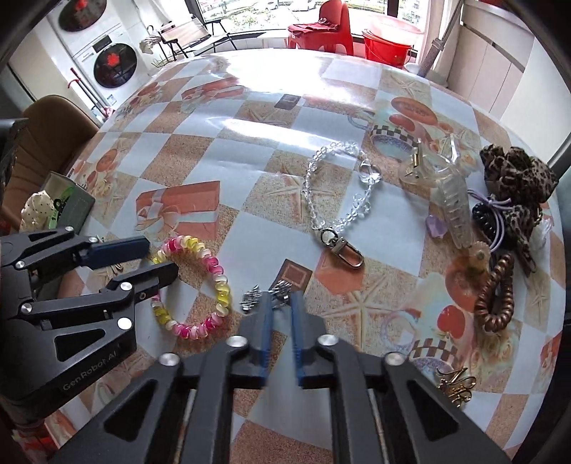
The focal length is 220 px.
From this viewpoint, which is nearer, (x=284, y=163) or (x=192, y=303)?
(x=192, y=303)

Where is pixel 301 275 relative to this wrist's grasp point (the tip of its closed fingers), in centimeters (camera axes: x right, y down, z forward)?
(1.2, -1.7, 0.4)

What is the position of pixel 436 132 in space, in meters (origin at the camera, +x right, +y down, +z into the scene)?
(0.153, -0.108, 0.153)

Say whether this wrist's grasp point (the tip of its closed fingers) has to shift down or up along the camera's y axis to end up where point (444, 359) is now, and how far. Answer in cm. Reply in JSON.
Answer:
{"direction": "down", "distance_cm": 4.0}

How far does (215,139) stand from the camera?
0.615 feet

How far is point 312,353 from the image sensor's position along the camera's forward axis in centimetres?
7.5

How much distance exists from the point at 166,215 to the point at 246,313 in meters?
0.105

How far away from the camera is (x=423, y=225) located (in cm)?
13.2

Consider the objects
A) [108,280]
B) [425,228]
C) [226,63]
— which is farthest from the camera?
[226,63]

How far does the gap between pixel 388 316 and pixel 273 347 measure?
0.072 metres

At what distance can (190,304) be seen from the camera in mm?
136

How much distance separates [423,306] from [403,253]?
0.038 meters

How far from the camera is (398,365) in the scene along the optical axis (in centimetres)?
6.1

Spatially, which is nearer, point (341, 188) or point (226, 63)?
point (341, 188)

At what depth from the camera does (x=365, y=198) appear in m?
0.143

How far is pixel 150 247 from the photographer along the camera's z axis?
156mm

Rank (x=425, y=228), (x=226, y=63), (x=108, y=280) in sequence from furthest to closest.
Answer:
(x=226, y=63) > (x=108, y=280) > (x=425, y=228)

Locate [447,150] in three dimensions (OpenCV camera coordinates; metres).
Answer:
(0.133, -0.074, 0.124)

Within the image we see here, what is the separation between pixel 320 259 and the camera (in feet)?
0.443

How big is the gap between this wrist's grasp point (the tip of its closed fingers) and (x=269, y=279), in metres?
0.017

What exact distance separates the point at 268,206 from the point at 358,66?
0.230 metres

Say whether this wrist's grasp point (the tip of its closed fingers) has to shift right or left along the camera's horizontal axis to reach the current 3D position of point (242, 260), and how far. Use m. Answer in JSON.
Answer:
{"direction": "left", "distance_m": 0.026}

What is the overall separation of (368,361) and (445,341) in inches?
3.32

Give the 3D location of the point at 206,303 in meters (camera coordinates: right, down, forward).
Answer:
(-0.048, 0.040, 0.135)

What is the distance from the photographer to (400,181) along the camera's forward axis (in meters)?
0.146

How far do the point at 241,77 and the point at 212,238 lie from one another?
22.4cm

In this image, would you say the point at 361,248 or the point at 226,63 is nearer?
the point at 361,248
